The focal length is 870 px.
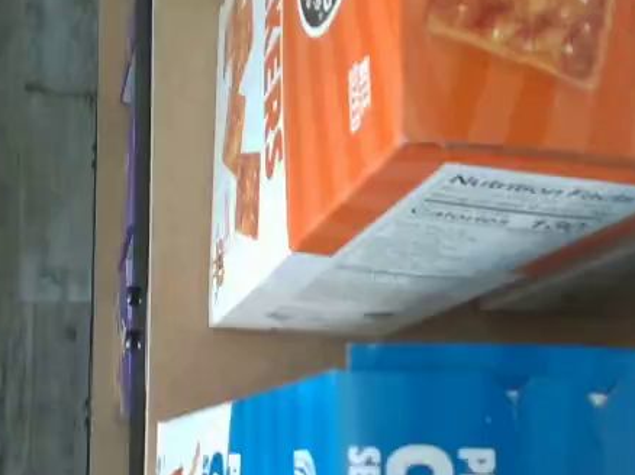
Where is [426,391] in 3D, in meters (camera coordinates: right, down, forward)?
(0.017, 0.024, 0.134)

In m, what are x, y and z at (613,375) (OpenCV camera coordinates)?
(0.049, 0.023, 0.144)

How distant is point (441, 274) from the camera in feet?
0.787

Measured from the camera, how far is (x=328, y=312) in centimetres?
30.1

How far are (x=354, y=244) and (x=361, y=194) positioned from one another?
1.39 inches

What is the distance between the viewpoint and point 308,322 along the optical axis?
323 mm

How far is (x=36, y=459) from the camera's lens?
98.2cm

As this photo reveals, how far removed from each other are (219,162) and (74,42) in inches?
33.90

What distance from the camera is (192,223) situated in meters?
0.354

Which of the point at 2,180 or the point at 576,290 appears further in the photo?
the point at 2,180

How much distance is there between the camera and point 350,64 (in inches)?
7.10

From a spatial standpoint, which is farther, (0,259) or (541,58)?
(0,259)

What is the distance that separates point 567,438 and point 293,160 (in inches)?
4.27

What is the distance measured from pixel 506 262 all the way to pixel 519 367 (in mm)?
90

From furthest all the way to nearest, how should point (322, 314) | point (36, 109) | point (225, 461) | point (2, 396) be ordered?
point (36, 109) > point (2, 396) > point (322, 314) > point (225, 461)

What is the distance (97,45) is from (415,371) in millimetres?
1077

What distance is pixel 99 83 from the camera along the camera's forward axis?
105.7 cm

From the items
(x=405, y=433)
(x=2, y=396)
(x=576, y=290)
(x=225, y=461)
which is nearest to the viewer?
(x=405, y=433)

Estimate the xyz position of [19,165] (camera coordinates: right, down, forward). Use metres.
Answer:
(-0.359, -0.086, 1.065)

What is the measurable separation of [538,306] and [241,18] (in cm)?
16.9

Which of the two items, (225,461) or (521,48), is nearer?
(521,48)

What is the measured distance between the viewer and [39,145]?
107.8cm

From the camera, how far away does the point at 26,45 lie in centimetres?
110.8
